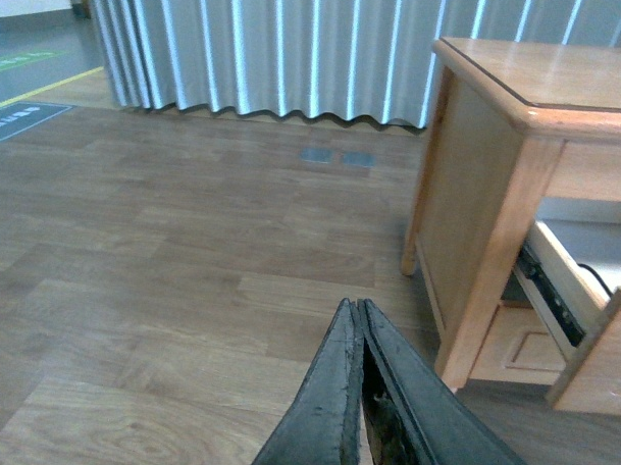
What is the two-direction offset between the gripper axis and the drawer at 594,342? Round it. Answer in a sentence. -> Aligning the claw with the drawer at 594,342 in gripper coordinates takes 23 centimeters right and 19 centimeters down.
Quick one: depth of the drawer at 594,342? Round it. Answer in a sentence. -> The camera is 34 centimeters from the drawer at 594,342.
